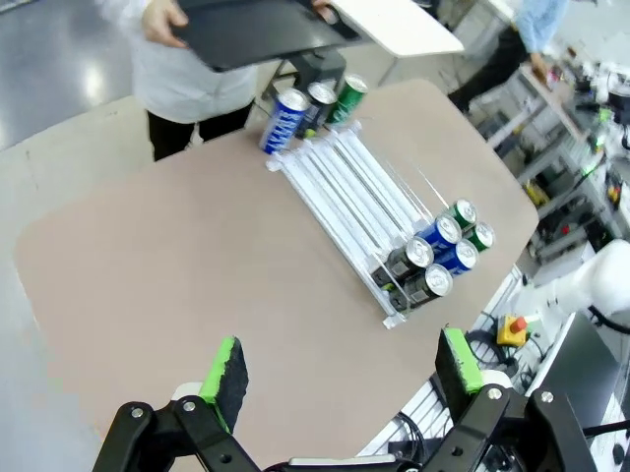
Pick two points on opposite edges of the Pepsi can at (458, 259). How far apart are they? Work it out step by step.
Real size ≈ 4.6 cm
Edge pixels: (451, 247), (466, 271)
Apparent size = √((466 - 451)² + (271 - 247)²) = 28 px
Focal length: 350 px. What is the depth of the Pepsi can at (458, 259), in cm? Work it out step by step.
Distance = focal length · real size / apparent size = 350 · 4.6 / 28 = 57.5 cm
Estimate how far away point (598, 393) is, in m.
0.878
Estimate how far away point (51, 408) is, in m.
1.004
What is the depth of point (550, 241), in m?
2.307
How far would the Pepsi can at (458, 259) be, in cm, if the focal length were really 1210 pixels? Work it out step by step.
Distance = focal length · real size / apparent size = 1210 · 4.6 / 28 = 198.8 cm
